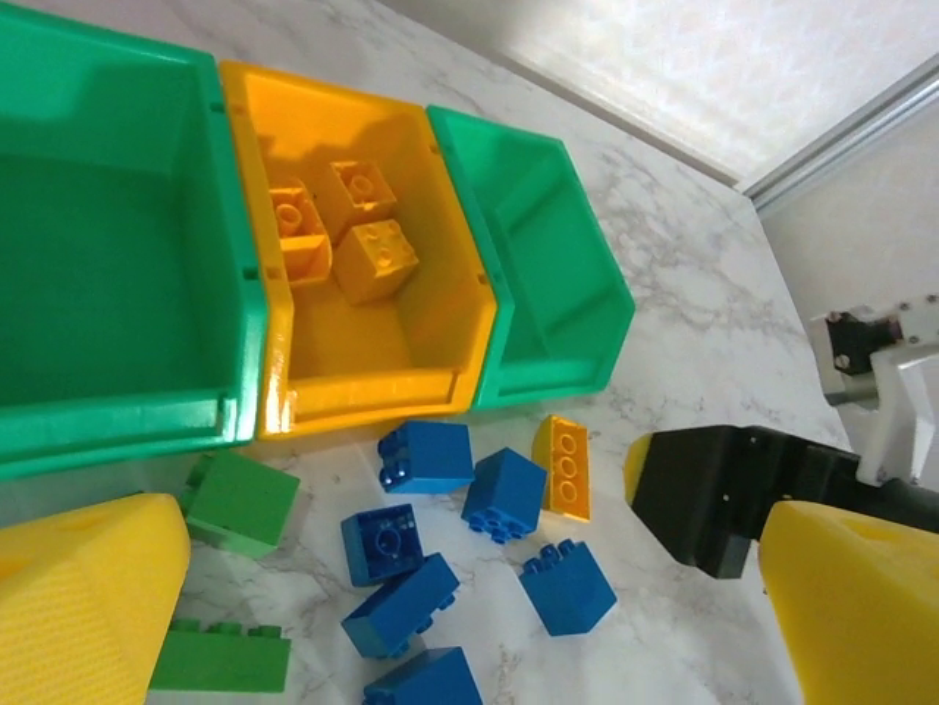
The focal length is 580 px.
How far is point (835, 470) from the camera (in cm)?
21.0
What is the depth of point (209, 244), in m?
0.262
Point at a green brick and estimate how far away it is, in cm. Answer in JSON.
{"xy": [236, 500], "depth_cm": 24.0}
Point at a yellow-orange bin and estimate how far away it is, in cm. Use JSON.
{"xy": [399, 356], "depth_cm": 35.3}
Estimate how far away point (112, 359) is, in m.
0.263
